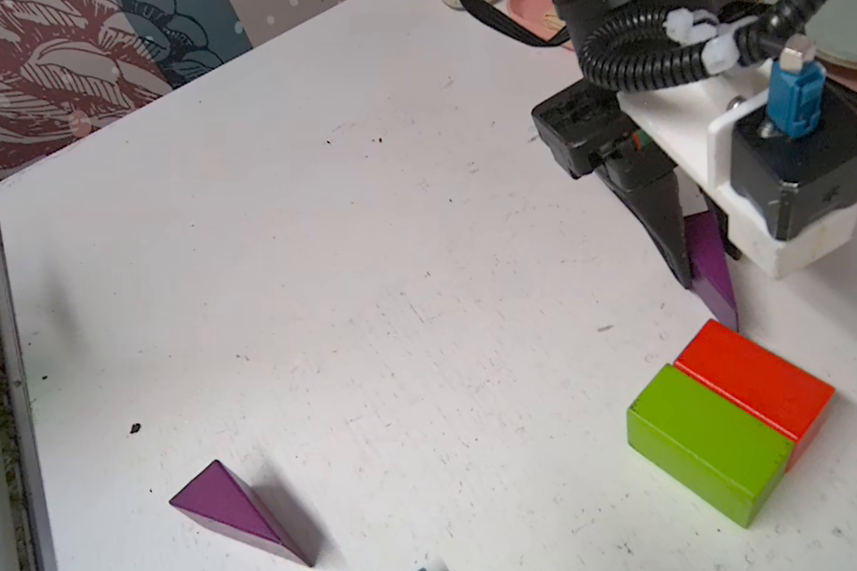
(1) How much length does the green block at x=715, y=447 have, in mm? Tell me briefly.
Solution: 62 millimeters.
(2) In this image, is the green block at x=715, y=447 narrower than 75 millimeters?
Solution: yes
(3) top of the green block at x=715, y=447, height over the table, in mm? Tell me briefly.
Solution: It reaches 30 millimeters.
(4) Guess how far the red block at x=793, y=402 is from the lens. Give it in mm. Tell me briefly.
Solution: The red block at x=793, y=402 sits about 253 millimeters away.
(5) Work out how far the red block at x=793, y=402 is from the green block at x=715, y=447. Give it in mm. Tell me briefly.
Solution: Approximately 37 millimeters.
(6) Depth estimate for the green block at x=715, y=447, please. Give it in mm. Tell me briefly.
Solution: Somewhere near 248 millimeters.
